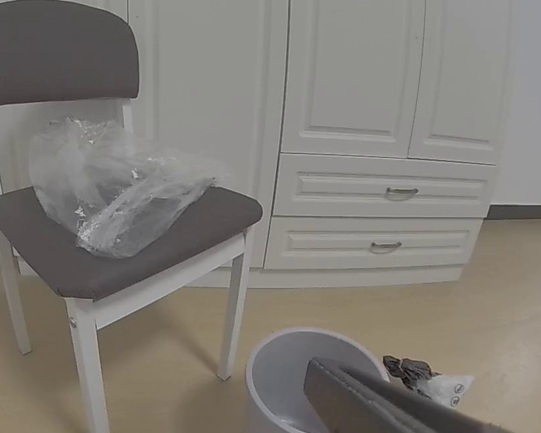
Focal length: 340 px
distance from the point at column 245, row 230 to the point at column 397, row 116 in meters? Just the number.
0.629
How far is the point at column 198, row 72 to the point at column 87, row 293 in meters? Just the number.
0.649
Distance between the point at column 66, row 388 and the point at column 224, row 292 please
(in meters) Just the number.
0.561
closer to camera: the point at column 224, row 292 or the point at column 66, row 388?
point at column 66, row 388
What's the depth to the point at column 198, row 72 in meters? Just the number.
0.802
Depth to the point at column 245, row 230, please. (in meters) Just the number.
0.616
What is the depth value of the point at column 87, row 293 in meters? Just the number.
0.329
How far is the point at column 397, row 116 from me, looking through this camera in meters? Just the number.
0.984
